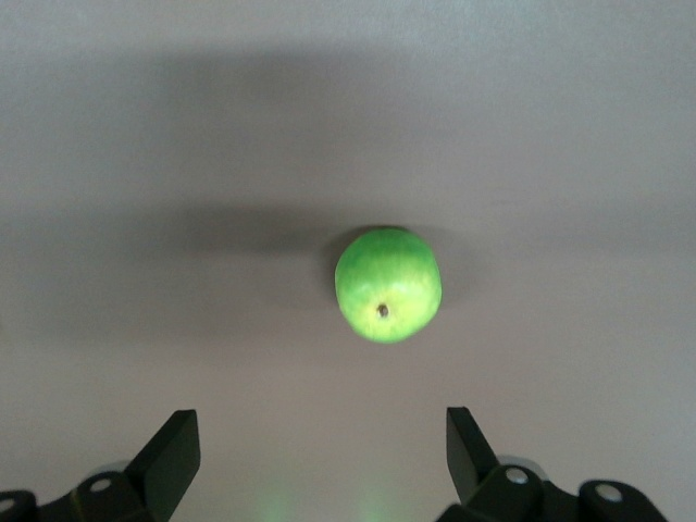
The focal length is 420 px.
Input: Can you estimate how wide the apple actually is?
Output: about 7.8 centimeters
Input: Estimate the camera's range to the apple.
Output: about 28.9 centimeters
